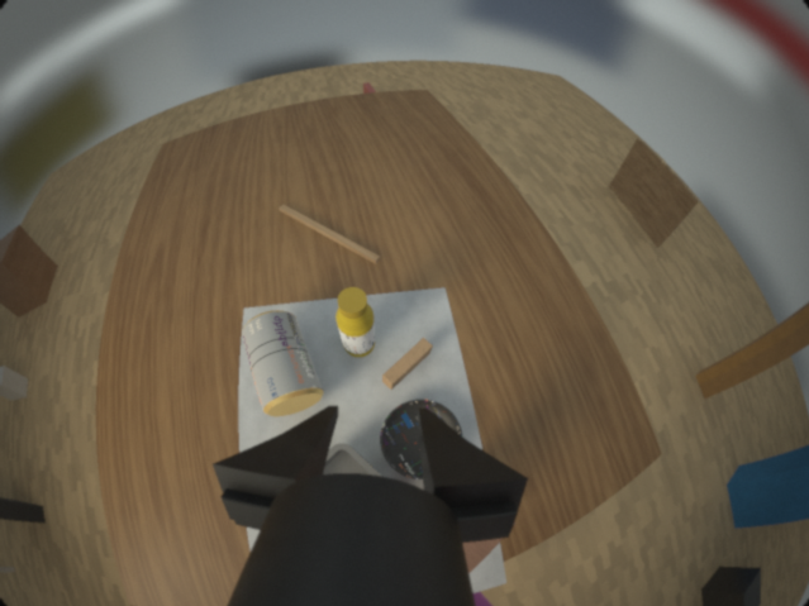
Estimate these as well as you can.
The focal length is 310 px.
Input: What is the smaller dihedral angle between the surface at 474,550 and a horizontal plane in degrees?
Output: Roughly 0 deg.
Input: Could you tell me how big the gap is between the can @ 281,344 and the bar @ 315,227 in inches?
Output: Roughly 5.9 inches.
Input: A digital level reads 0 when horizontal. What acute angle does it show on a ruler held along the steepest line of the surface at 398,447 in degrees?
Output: Roughly 0 deg.
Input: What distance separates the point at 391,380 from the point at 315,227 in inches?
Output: Roughly 11.4 inches.
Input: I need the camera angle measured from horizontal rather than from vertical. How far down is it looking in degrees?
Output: Roughly 60 deg.
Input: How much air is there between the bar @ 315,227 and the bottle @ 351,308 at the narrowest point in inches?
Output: Roughly 4.3 inches.
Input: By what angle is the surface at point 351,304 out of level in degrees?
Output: Roughly 0 deg.
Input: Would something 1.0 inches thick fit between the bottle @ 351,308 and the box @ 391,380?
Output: Yes.
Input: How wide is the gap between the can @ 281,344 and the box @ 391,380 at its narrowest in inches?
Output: Roughly 2.8 inches.
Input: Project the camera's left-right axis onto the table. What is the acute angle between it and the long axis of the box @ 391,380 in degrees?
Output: Roughly 45 deg.
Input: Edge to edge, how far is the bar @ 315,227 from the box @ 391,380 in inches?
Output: Roughly 5.8 inches.
